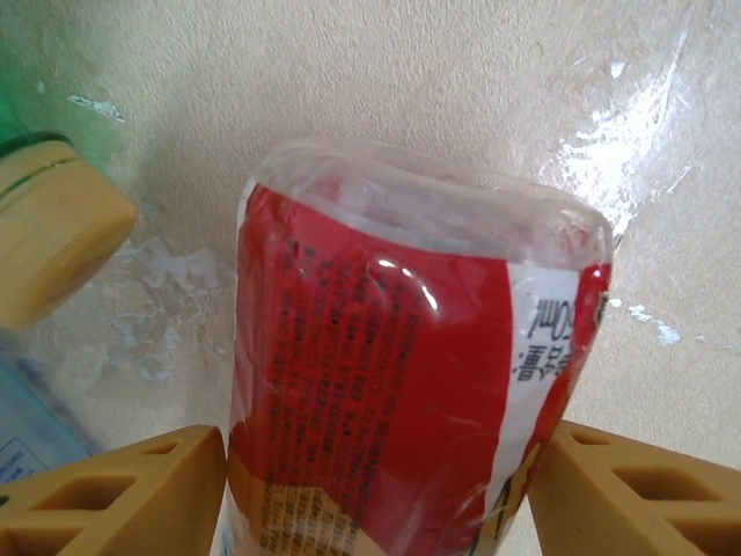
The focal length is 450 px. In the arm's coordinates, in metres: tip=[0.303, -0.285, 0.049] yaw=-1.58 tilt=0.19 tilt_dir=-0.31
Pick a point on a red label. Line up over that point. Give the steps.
Red label: at (405, 371)
Where the gripper would land: (369, 439)
Error right in the picture: about 0.004 m
Error up in the picture: about 0.028 m
Picture right, in the arm's axes = (cos(yaw), sin(yaw)) = (cos(-1.58), sin(-1.58)) = (-0.009, -1.000)
Picture up, in the arm's axes = (-sin(yaw), cos(yaw)) = (1.000, -0.009)
Move = error right * picture right + error up * picture up = 0.004 * (-0.009, -1.000) + 0.028 * (1.000, -0.009) = (0.028, -0.004) m
New position = tip + move = (0.303, -0.285) + (0.028, -0.004) = (0.331, -0.289) m
Distance to move = sqrt(0.028^2 + (-0.004)^2) = 0.028 m
Already lined up (within 0.02 m)? 0.028 >= 0.02, so no
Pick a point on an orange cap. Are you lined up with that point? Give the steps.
Orange cap: at (52, 243)
Where the gripper would land: (369, 439)
Error right in the picture: about -0.049 m
Error up in the picture: about 0.044 m
Picture right, in the arm's axes = (cos(yaw), sin(yaw)) = (cos(-1.58), sin(-1.58)) = (-0.009, -1.000)
Picture up, in the arm's axes = (-sin(yaw), cos(yaw)) = (1.000, -0.009)
Move = error right * picture right + error up * picture up = -0.049 * (-0.009, -1.000) + 0.044 * (1.000, -0.009) = (0.044, 0.049) m
New position = tip + move = (0.303, -0.285) + (0.044, 0.049) = (0.347, -0.236) m
Distance to move = sqrt(0.044^2 + 0.049^2) = 0.066 m
Lined up (within 0.02 m)? 0.066 >= 0.02, so no
